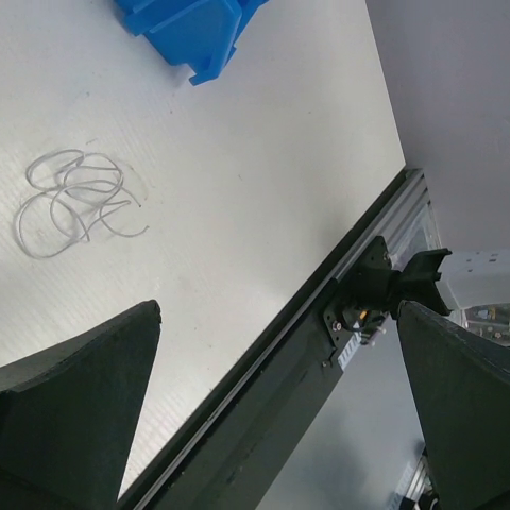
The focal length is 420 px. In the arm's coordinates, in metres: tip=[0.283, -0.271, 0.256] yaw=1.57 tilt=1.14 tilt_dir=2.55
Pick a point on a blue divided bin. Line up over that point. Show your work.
Blue divided bin: at (192, 32)
Spot straight below the gripper: (30, 278)
Gap right in the image ≈ 0.097 m
Gap up in the image ≈ 0.192 m
Image right, in the arm's axes = (cos(yaw), sin(yaw)) = (cos(1.57), sin(1.57)) = (0.001, 1.000)
Image up, in the arm's axes = (-sin(yaw), cos(yaw)) = (-1.000, 0.001)
Move = gap right × image right + gap up × image up = 0.097 × (0.001, 1.000) + 0.192 × (-1.000, 0.001) = (-0.192, 0.097) m
Goal = tip + move = (0.283, -0.271) + (-0.192, 0.097) = (0.091, -0.174) m
Distance to move = √((-0.192)² + 0.097²) = 0.215 m
Lined up before moving (within 0.02 m)? 0.215 ≥ 0.02, so no
